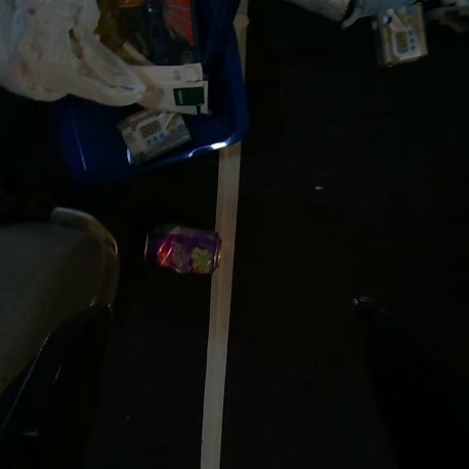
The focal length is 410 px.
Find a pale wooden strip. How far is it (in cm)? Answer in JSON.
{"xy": [221, 308], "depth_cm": 62.7}
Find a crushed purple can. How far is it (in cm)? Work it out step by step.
Position in the image: (182, 249)
Opposite edges: (145, 243), (218, 256)
Size in pixels = √((218 - 145)² + (256 - 243)²) = 74 px
Physical size ≈ 10.3 cm
Distance from the camera = focal length × physical size / size in pixels = 410 × 10.3 / 74 = 57.1 cm
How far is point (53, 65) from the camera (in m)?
0.486
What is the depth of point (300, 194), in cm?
60.9
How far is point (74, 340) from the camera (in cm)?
8.4
